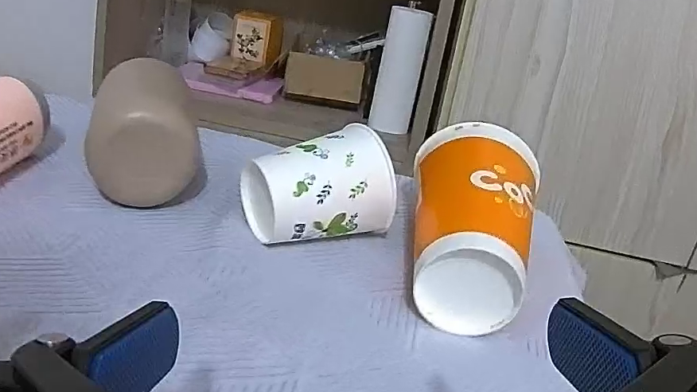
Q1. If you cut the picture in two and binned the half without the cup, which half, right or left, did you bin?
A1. Left

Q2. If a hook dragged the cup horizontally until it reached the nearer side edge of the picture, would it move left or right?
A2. Right

